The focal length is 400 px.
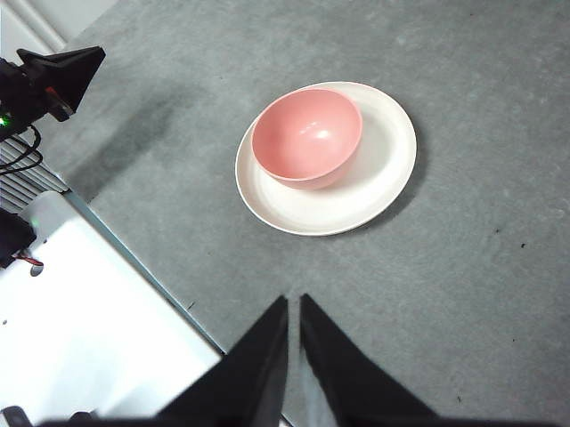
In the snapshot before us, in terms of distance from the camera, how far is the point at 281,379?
0.10m

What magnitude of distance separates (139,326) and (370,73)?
40.7cm

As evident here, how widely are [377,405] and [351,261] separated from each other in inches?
13.35

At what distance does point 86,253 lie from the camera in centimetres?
50.0

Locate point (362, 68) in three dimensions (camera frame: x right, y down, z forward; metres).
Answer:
(0.091, -0.185, 0.516)

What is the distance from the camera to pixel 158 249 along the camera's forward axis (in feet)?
1.56

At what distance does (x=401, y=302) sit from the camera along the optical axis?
37.4cm

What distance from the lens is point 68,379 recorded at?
0.43m

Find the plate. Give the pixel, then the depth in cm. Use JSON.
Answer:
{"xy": [378, 182], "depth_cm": 42.9}

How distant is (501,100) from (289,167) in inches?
9.53

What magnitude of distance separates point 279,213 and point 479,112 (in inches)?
9.65

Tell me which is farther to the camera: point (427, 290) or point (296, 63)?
point (296, 63)

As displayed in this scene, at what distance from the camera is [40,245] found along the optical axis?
0.53m

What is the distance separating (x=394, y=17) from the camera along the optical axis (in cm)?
54.0

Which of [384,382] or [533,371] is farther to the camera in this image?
[533,371]

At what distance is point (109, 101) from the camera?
62.0cm

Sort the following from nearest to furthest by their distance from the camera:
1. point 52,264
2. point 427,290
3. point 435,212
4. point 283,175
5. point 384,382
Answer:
point 384,382, point 427,290, point 435,212, point 283,175, point 52,264

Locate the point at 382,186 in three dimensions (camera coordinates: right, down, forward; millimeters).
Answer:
(96, -28, 426)
